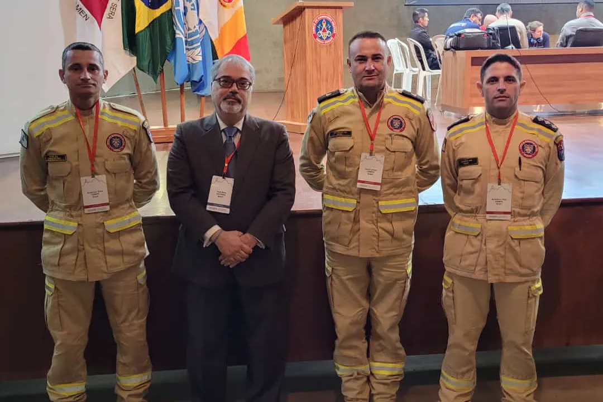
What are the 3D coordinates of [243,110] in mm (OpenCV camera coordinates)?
(-199, -308, 1862)

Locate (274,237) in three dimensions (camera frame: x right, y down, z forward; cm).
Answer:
(-9, 13, 190)

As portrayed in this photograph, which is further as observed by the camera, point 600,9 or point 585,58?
point 600,9

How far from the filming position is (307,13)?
13.8 feet

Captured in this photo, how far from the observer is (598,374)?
2.50 meters

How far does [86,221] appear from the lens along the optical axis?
1865mm

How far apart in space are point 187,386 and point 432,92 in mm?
8807

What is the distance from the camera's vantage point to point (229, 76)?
1.80 meters

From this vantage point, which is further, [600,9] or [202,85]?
[600,9]

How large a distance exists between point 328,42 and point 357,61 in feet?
8.39

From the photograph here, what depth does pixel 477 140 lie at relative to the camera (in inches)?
74.2

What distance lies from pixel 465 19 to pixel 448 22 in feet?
10.5

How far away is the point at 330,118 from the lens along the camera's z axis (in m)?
1.97

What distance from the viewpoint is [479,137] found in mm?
1885

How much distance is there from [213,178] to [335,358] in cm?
83

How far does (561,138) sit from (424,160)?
0.47 metres

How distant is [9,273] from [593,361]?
262 centimetres

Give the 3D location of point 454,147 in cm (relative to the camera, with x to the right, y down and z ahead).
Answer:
(54, -19, 192)

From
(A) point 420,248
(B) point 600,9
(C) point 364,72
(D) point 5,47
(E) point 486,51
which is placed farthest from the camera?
(B) point 600,9

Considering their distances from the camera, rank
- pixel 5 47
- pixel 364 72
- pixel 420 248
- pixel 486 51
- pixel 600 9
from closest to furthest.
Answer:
pixel 364 72 → pixel 420 248 → pixel 5 47 → pixel 486 51 → pixel 600 9

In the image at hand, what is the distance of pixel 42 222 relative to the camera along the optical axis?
85.0 inches

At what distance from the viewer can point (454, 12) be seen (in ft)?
34.0
